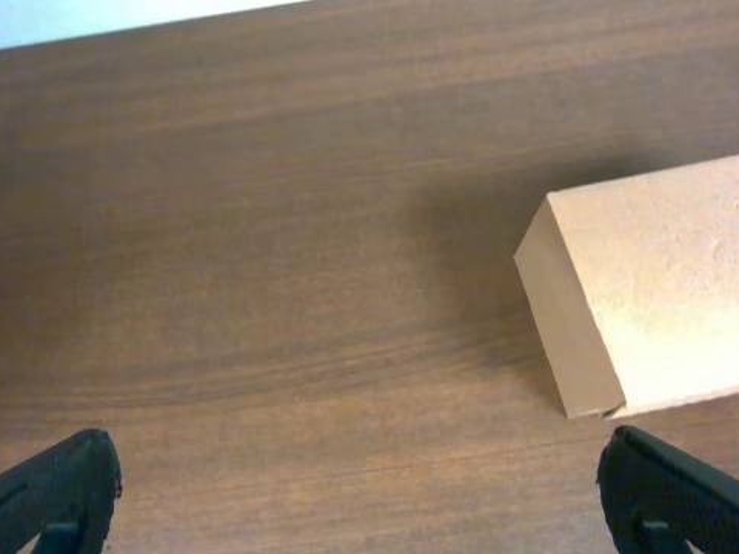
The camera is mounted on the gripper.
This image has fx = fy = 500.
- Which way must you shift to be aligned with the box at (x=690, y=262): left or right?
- Right
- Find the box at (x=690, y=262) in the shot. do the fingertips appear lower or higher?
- Lower
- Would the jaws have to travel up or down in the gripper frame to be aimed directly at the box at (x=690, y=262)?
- Down
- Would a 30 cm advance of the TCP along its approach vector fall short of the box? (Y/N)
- N
